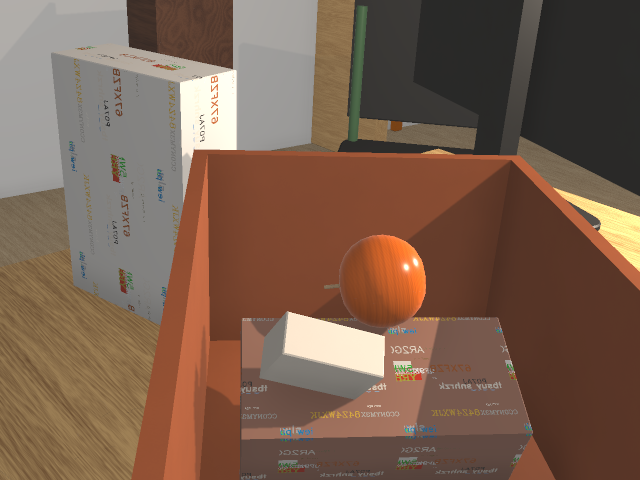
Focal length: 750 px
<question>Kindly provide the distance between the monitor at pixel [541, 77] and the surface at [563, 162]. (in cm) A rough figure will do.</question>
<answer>Around 277 centimeters.</answer>
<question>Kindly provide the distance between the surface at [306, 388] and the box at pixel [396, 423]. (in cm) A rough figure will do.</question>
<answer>Around 6 centimeters.</answer>
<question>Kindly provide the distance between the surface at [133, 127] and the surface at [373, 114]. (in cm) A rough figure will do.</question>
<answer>Around 150 centimeters.</answer>
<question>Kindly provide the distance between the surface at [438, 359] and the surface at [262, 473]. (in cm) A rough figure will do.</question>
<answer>Around 13 centimeters.</answer>
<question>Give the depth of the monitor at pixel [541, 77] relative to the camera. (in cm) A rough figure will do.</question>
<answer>Around 85 centimeters.</answer>
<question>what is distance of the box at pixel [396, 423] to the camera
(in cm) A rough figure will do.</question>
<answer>Around 45 centimeters.</answer>
